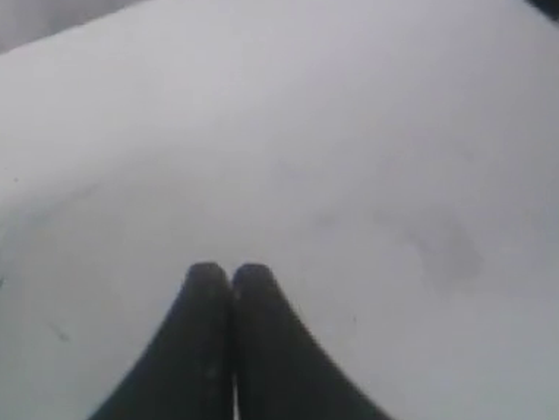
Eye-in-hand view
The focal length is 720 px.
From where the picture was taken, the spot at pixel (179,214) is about 17.1 in away.
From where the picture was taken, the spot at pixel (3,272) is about 17.1 in away.
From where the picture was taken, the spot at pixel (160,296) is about 15.4 in away.
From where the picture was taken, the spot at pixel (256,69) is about 20.9 in away.
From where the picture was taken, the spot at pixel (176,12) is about 24.9 in away.
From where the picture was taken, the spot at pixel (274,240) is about 15.8 in away.
